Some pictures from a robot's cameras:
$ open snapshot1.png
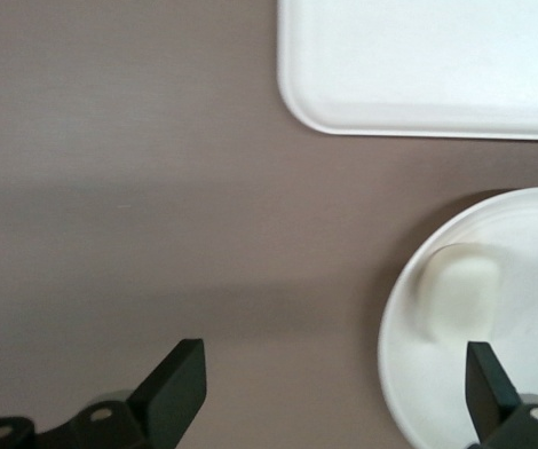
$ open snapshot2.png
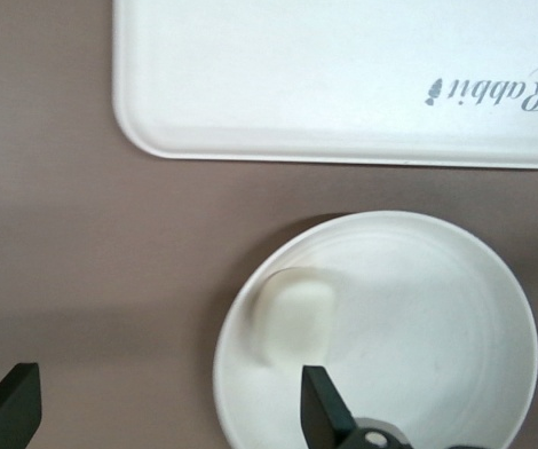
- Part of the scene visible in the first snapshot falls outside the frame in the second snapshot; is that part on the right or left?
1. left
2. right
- 1. left
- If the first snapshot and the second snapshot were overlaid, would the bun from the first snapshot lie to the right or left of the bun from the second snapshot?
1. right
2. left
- 1. right
